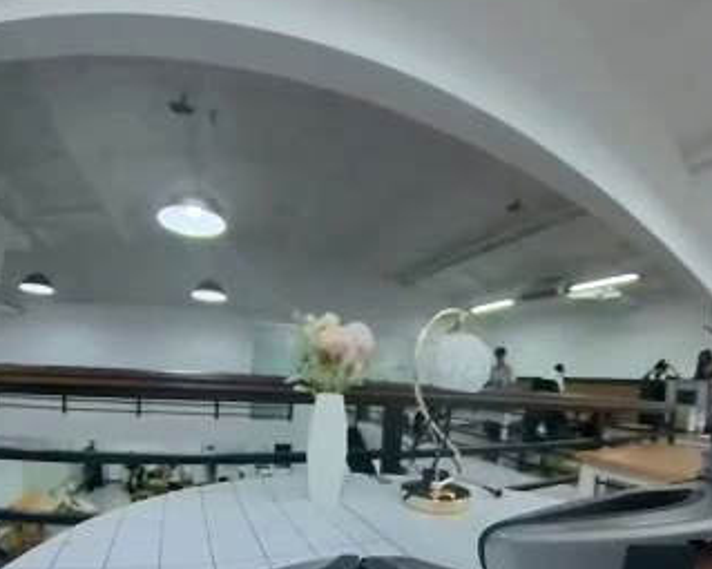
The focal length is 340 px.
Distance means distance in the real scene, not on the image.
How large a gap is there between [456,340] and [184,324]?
193.29 inches

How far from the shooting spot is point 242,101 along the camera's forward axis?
2.607 m

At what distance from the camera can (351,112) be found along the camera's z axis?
2.756 meters

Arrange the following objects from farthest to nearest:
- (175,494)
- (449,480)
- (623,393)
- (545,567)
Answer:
1. (623,393)
2. (449,480)
3. (175,494)
4. (545,567)

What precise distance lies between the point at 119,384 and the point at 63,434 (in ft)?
15.253

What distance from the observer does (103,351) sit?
412.1 cm

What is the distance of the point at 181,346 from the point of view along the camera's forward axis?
461.6 cm

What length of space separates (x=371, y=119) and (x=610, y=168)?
1.785m

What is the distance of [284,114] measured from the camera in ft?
9.095

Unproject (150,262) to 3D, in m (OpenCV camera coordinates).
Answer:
(-2.821, -0.442, 4.427)

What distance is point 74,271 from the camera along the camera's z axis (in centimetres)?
407.0

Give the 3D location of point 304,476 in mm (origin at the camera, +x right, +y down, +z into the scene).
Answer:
(-119, 426, 670)

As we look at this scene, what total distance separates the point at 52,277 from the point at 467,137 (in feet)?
17.361

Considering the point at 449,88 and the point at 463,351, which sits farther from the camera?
the point at 449,88

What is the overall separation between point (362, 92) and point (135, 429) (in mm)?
4816

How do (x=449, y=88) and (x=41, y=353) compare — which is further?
(x=41, y=353)

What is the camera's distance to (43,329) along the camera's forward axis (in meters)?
3.817

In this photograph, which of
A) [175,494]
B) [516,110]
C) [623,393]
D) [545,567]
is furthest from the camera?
[623,393]

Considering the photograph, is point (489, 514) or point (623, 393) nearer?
point (489, 514)

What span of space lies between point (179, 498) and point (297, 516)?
0.723ft

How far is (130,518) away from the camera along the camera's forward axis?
0.359 meters

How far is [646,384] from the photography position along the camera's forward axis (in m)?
2.512

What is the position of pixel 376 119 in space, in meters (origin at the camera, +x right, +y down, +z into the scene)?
(0.159, -1.354, 2.808)
